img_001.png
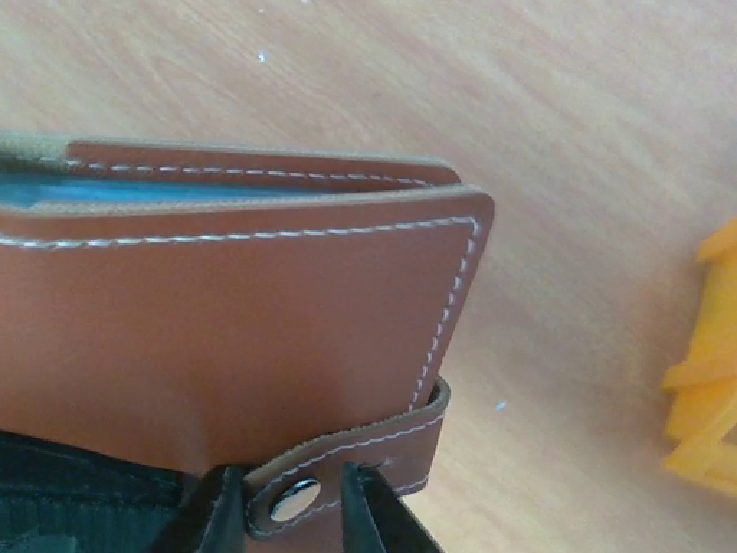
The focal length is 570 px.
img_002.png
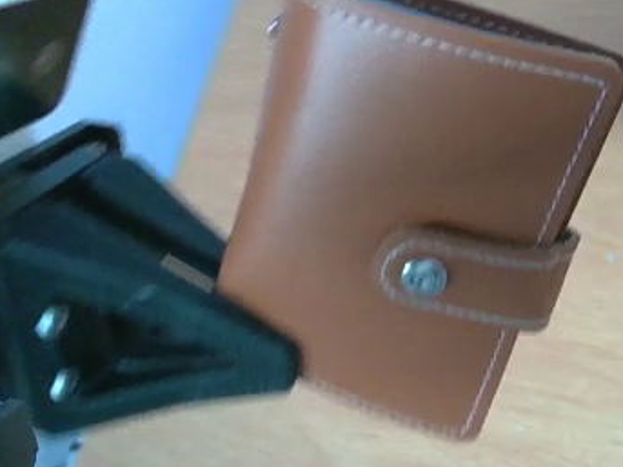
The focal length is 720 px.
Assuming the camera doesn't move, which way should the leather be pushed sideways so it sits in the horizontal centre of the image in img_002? left
